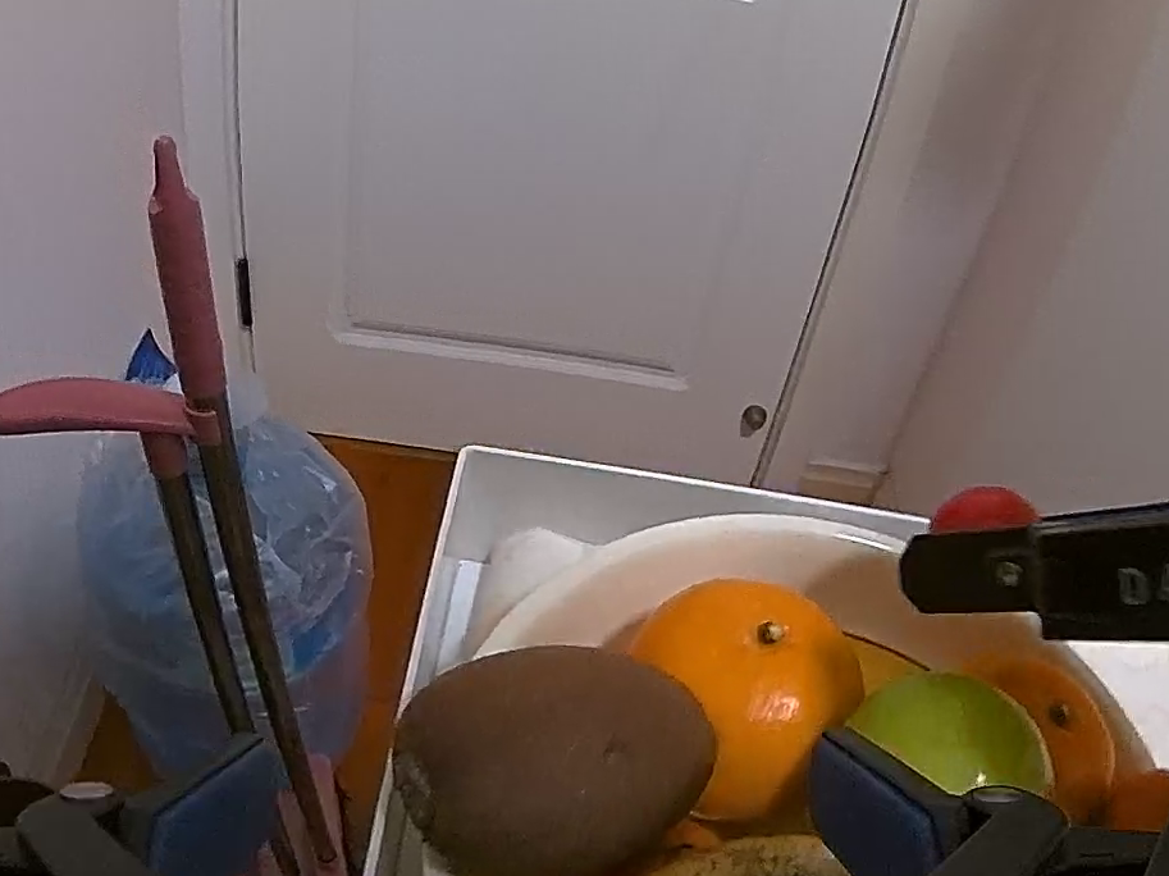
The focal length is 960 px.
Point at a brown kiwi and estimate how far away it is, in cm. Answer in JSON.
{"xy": [538, 765], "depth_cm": 17.0}
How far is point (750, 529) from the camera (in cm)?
26.9
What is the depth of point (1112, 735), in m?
0.222
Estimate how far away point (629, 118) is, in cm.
105.2
